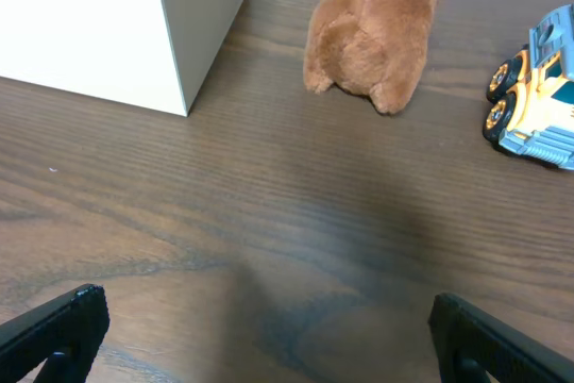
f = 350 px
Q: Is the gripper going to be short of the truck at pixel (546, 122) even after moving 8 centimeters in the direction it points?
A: yes
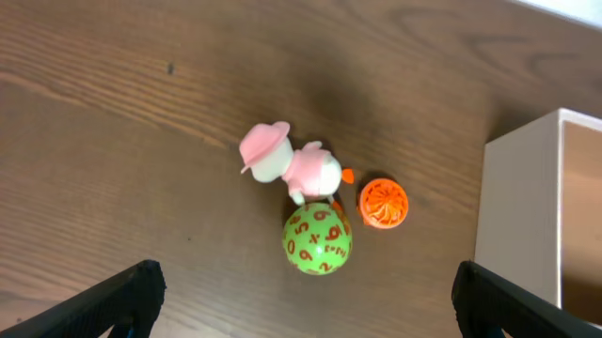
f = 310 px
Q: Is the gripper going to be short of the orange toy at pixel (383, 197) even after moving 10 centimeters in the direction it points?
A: yes
